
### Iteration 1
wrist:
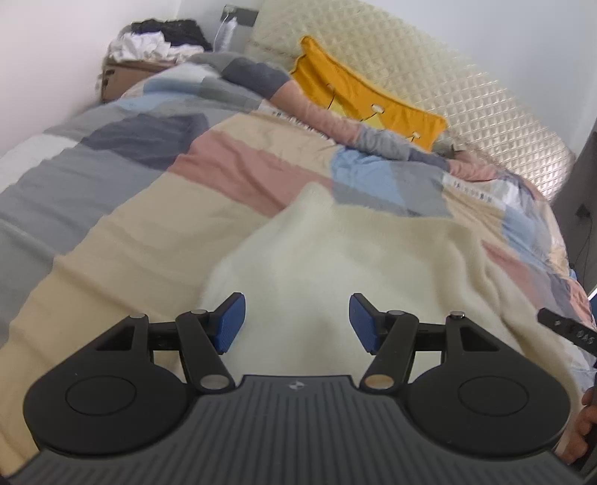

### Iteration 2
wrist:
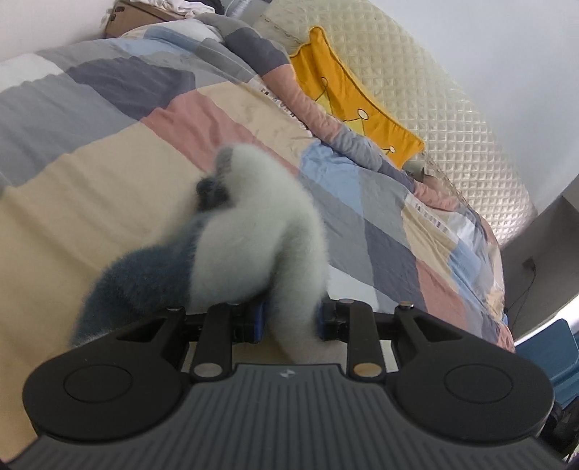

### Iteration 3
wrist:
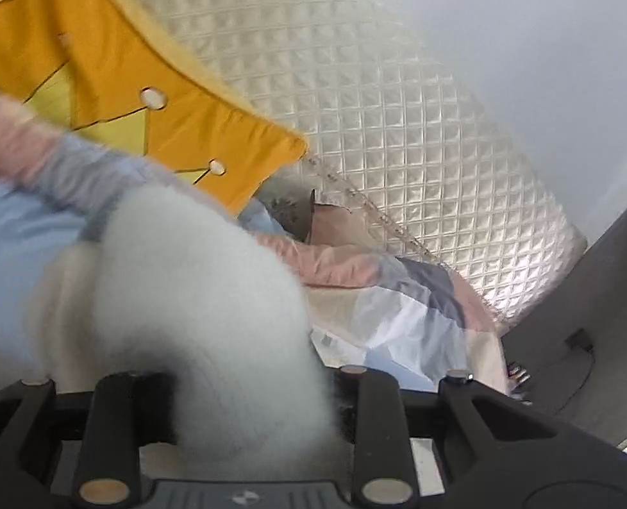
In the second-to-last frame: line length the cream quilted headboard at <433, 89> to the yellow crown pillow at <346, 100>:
44.7 centimeters.
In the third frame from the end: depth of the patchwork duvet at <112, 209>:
25.2 centimeters.
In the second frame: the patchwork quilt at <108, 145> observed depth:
23.7 centimeters.
